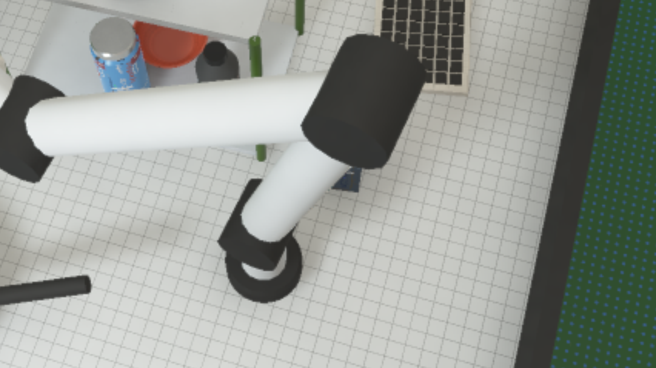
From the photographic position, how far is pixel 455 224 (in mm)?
1357

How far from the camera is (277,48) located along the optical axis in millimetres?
1438

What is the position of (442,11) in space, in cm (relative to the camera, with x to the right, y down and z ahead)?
(15.6, -23.8, 146.6)

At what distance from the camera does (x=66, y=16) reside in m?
1.449

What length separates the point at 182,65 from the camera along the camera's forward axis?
1390 mm

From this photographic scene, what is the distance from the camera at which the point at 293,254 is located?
51.00 inches

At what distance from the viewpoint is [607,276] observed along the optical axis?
226.4cm

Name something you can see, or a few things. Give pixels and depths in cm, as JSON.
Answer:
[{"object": "jar", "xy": [117, 56], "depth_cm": 126.1}]

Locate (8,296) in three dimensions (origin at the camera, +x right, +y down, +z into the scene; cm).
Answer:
(-36.4, 13.0, 116.5)

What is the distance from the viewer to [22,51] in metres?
1.438

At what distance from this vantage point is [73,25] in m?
1.444
